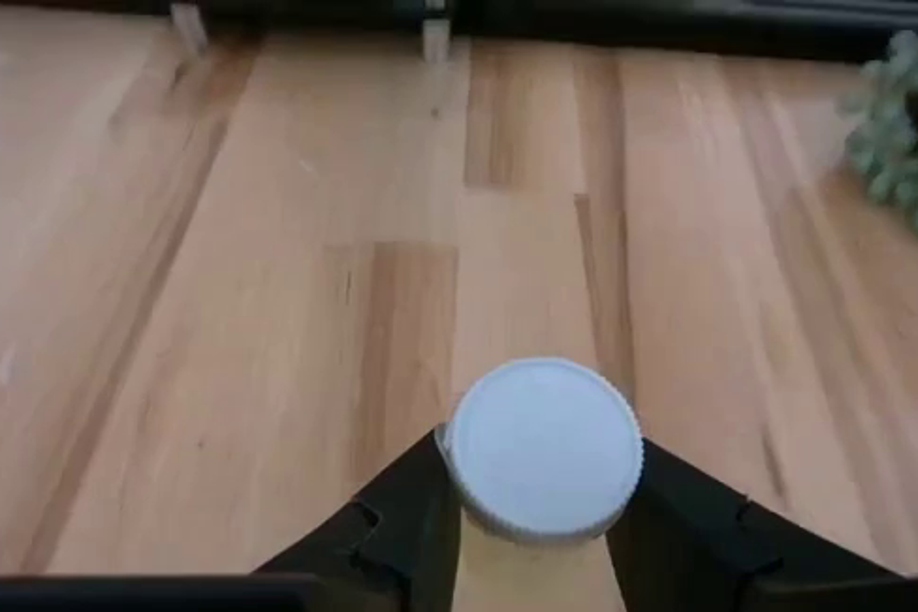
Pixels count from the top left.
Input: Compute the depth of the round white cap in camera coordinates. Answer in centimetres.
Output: Approx. 8.4cm
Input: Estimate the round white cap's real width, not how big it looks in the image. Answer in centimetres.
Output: Approx. 2.7cm
